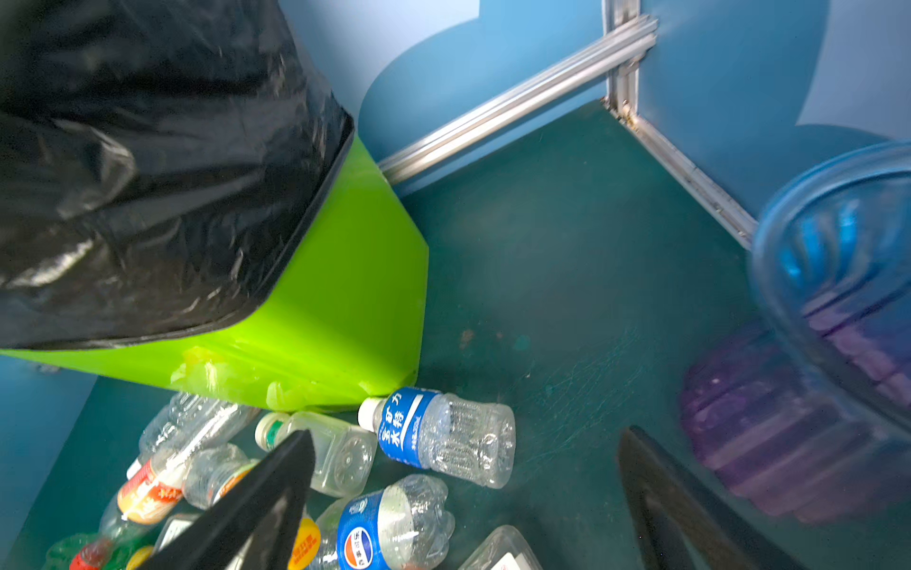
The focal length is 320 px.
<question>Align with the blue-purple vase located at (813, 369): left or right?</question>
<answer>Pretty sure it's right.</answer>
<question>Tool frame: the blue-purple vase located at (813, 369)'s up/down offset from the tool axis? A rough figure will do.</question>
<answer>Estimate: 2 centimetres up.</answer>
<question>Can you tell how far the blue-purple vase located at (813, 369) is from the camera? A rough figure will do.</question>
<answer>That's 9 centimetres.</answer>
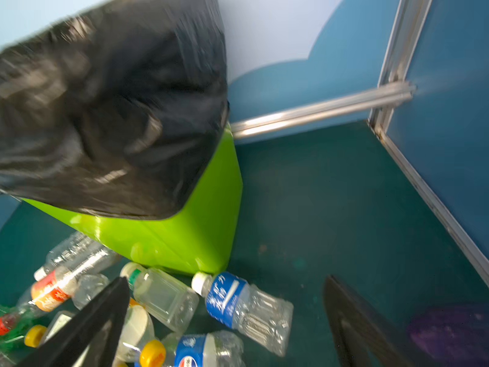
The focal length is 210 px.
<question>Align with the bin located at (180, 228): left or right?</question>
<answer>Pretty sure it's left.</answer>
<question>Tool frame: the blue-labelled bottle's up/down offset from the tool axis? A rough figure will do.</question>
<answer>Estimate: 21 centimetres down.</answer>
<question>Can you tell how far the blurred purple vase is from the camera? A rough figure will do.</question>
<answer>That's 19 centimetres.</answer>
